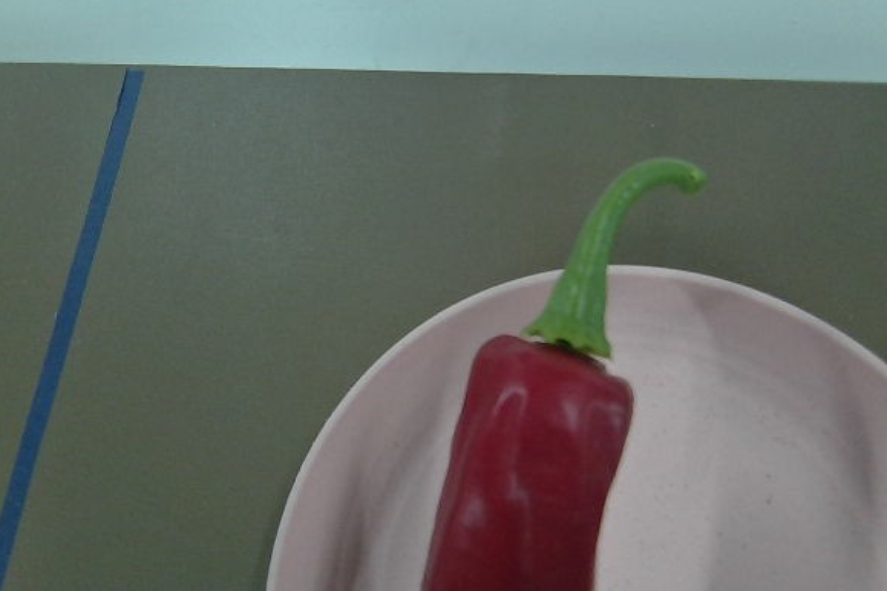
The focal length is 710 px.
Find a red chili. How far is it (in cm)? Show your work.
Position in the image: (540, 438)
Opposite edges: (471, 369), (632, 409)
Apparent size = sqrt((632 - 471)^2 + (409 - 369)^2) = 166 px
Actual size ≈ 3.0 cm
Distance = focal length * actual size / apparent size = 710 * 3.0 / 166 = 12.8 cm
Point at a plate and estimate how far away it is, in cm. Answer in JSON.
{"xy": [774, 489], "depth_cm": 20.1}
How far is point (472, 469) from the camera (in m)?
0.122
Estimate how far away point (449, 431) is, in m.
0.227
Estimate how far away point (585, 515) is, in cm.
12.0
